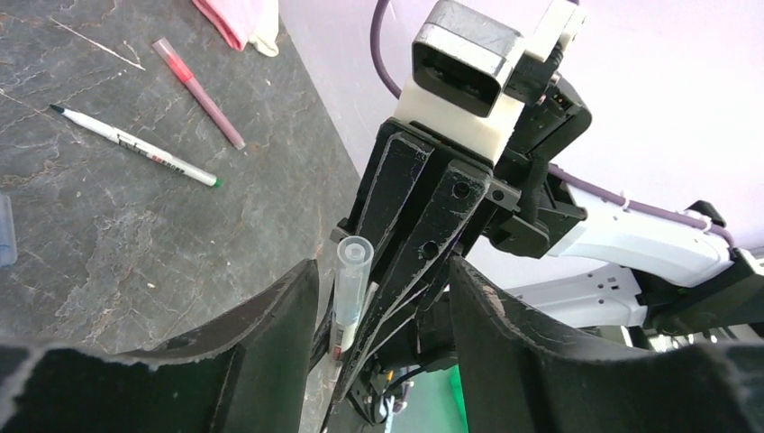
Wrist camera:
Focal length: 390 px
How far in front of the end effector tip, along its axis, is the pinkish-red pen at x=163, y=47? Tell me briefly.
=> Estimated 26.2 cm.
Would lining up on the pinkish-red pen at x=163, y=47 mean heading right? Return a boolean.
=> False
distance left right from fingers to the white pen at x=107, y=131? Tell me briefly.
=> 19.5 cm to the left or so.
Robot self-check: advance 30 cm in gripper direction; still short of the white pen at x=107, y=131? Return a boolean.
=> False
